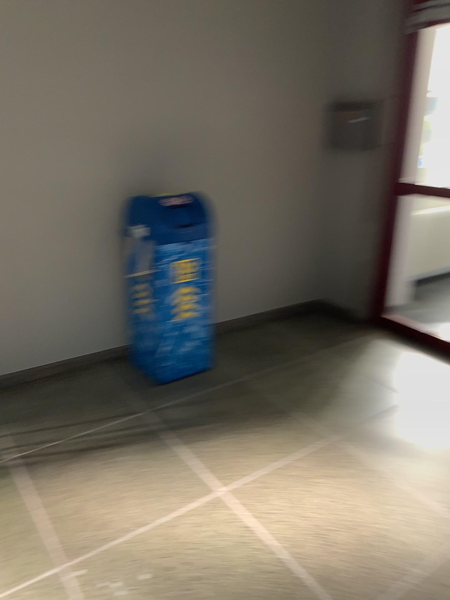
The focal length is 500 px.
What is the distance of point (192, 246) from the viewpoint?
9.05 feet

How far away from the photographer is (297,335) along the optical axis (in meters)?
3.65

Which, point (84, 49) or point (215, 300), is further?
point (215, 300)

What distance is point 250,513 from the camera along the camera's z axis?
6.48 ft

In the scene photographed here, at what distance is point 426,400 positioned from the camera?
9.14 feet

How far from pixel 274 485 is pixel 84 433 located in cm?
97

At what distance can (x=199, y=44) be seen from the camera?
2.99 m

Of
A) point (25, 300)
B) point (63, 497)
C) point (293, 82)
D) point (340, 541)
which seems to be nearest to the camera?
point (340, 541)

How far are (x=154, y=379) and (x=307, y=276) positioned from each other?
5.57ft

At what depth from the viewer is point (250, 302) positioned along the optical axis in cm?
381

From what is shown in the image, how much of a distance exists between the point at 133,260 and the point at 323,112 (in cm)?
187

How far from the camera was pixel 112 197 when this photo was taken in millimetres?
2961

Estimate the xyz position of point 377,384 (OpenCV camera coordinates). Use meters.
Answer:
(0.90, 0.51, 2.97)

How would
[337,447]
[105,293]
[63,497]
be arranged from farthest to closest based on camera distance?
[105,293] > [337,447] > [63,497]

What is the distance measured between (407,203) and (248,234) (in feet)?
4.28

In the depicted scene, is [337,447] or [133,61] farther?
[133,61]

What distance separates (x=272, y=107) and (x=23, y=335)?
2.18 m

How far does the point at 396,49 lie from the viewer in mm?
3338

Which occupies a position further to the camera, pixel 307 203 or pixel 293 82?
pixel 307 203

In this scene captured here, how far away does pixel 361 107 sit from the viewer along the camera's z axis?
11.8 ft

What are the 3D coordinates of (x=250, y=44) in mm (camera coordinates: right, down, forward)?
(158, -1617, 3184)

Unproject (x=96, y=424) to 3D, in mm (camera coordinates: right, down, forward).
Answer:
(-659, 639, 2535)

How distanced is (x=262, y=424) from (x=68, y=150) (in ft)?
5.92
